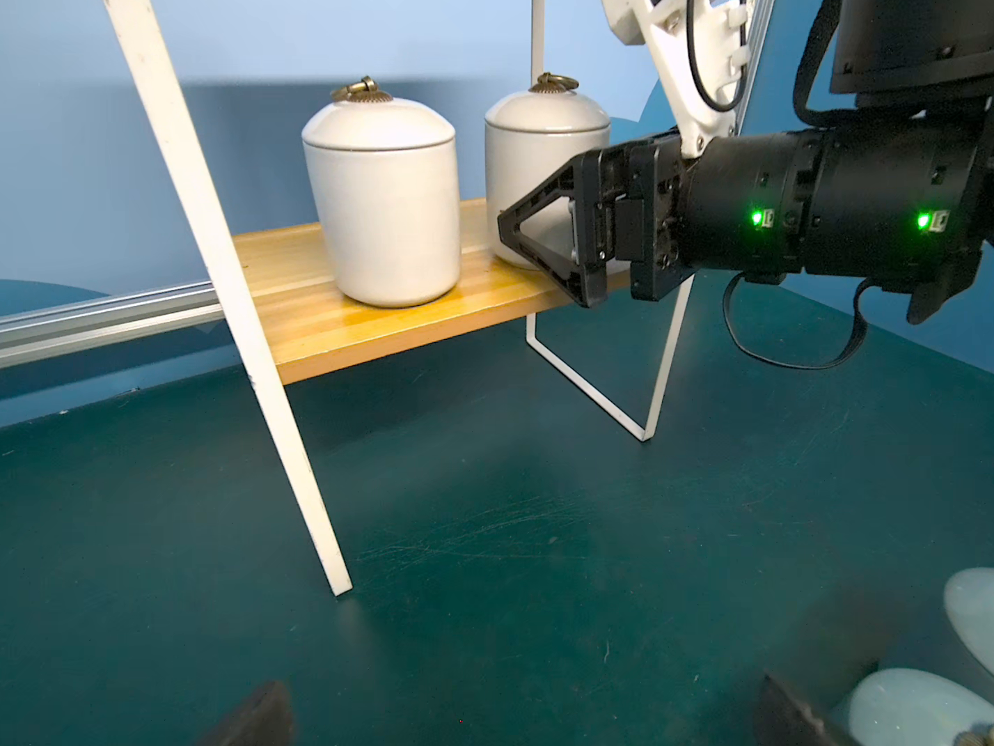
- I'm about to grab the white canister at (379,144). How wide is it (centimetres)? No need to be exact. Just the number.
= 7
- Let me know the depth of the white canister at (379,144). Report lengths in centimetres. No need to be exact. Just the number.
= 21
